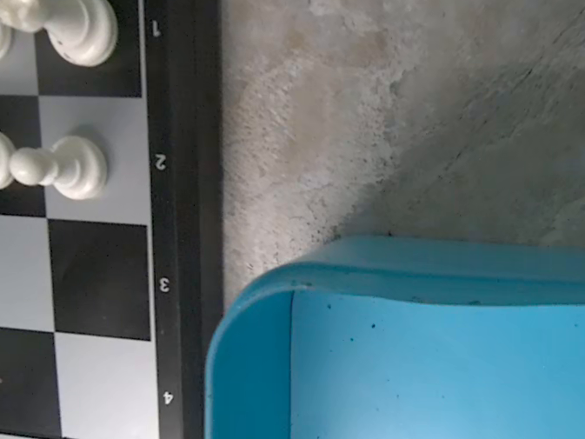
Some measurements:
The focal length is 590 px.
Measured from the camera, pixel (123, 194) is 175 mm away.
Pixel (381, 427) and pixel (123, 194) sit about 96 mm from each other.
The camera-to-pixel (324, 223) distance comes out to 173 mm.
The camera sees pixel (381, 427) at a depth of 167 mm.
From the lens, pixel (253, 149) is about 180 mm away.
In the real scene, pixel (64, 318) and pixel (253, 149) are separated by 73 mm, point to point.
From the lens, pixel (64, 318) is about 184 mm away.
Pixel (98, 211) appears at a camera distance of 178 mm.
